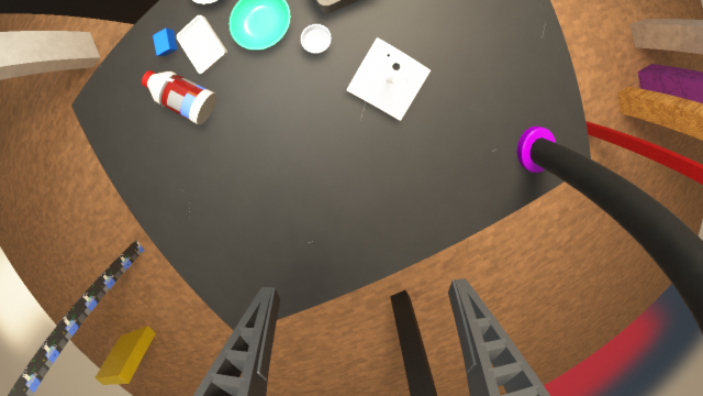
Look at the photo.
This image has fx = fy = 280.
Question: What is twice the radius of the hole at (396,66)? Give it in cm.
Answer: 1.4 cm

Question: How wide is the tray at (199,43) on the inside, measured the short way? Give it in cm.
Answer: 5.2 cm

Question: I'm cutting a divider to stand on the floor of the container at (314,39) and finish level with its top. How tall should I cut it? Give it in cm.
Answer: 2.4 cm

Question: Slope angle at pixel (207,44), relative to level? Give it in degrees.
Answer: 0 degrees

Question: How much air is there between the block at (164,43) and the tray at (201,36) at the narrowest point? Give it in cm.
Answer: 1.0 cm

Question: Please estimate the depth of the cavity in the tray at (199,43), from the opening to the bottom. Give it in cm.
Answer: 1.0 cm

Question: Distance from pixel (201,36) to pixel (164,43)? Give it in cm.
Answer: 6.7 cm

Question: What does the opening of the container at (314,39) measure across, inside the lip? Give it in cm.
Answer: 4.2 cm

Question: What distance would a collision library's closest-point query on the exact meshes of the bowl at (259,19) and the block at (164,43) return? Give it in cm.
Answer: 11.2 cm

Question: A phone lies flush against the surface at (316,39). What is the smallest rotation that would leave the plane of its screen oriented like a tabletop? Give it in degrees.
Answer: 0 degrees

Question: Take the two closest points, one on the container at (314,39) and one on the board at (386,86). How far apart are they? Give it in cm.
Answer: 5.6 cm

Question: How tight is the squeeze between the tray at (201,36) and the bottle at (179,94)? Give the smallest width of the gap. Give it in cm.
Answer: 1.8 cm

